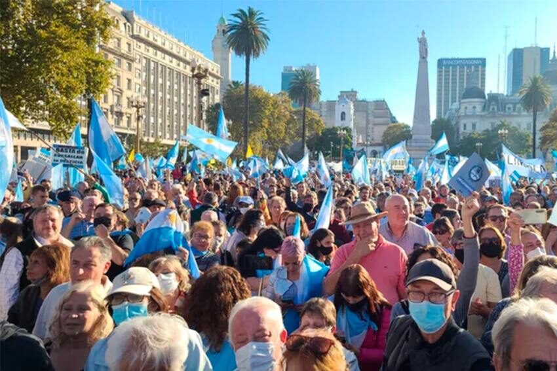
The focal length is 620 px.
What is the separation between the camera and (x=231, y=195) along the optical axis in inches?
442

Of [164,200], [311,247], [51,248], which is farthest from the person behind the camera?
[164,200]

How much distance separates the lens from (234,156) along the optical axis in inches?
2368

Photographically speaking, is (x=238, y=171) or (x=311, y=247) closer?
(x=311, y=247)

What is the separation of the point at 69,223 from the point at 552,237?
5412 mm

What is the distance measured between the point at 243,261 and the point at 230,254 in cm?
102

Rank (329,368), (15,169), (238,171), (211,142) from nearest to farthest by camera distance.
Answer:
(329,368) < (15,169) < (211,142) < (238,171)

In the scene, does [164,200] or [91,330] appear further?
[164,200]

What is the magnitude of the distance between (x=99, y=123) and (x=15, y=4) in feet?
42.1

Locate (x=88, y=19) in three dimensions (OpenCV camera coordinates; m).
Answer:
(-7.44, -6.53, 24.39)

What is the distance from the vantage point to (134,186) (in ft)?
44.0

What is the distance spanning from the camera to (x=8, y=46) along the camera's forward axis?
23.5 m

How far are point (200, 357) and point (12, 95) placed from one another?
22.0 meters

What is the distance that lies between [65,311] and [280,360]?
1.40 metres

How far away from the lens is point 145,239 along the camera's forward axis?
19.1ft

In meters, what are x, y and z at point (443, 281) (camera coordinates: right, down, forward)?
(0.87, 0.51, 3.28)

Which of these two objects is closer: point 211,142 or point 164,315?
point 164,315

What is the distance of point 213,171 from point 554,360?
27.3 metres

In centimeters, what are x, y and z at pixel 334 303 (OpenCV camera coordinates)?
(39, 82, 432)

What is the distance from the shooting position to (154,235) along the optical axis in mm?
5832

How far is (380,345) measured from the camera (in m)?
4.14

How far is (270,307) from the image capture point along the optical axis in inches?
124

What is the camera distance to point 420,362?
315 cm
